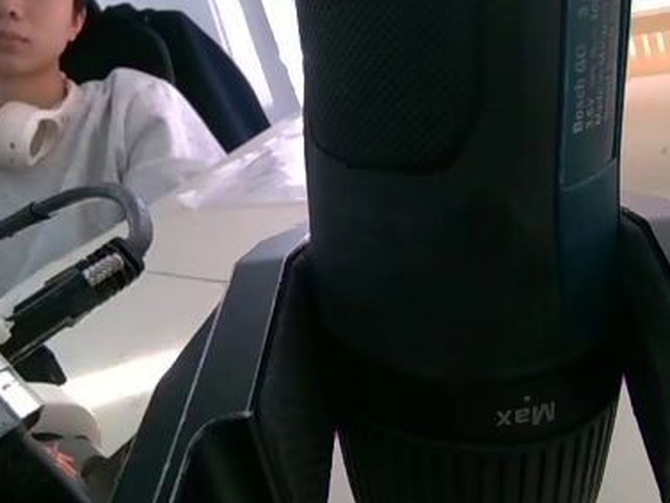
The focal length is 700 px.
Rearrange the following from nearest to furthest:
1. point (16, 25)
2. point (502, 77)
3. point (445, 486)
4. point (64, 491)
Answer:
point (502, 77), point (445, 486), point (64, 491), point (16, 25)

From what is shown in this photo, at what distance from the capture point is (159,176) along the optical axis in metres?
0.971

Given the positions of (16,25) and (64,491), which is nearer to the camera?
(64,491)

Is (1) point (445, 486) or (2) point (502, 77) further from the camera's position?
(1) point (445, 486)

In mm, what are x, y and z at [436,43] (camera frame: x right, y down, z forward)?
(9, -19, 61)

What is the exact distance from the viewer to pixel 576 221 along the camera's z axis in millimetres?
68

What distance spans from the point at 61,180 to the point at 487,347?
946 millimetres

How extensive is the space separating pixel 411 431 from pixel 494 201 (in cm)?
3.1

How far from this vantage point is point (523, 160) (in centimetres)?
6.4

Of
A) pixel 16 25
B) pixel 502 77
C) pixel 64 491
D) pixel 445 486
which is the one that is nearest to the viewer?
pixel 502 77

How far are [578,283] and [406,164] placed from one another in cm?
2.3

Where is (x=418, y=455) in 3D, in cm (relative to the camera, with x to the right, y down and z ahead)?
(1.0, 2.4, 8.3)

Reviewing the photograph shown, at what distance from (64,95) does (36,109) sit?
55 millimetres

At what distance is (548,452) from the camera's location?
3.12 inches

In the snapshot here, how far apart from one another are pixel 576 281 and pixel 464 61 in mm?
27

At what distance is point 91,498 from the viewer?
166 millimetres

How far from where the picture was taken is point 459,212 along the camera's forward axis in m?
0.067

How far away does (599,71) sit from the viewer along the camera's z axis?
63 millimetres

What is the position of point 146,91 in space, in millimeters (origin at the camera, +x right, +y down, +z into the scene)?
(-266, -228, 991)

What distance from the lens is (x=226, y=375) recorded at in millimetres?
70

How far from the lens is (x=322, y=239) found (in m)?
0.080

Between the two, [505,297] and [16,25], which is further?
[16,25]
